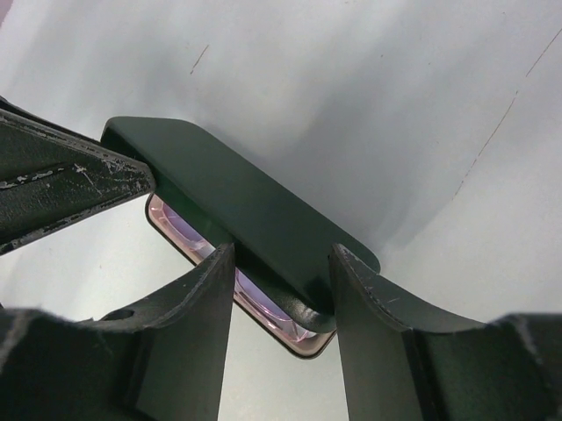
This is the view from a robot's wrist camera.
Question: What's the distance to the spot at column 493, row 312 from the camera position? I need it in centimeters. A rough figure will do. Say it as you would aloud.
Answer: Eighteen centimetres

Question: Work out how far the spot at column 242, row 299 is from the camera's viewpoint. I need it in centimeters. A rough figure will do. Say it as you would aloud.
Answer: Twenty-three centimetres

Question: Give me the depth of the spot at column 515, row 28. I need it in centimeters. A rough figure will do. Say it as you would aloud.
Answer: Eighteen centimetres

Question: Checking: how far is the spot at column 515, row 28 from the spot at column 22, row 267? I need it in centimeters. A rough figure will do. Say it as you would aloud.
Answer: Forty-four centimetres

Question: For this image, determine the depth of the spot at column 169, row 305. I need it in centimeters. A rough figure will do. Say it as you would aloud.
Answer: Eight centimetres

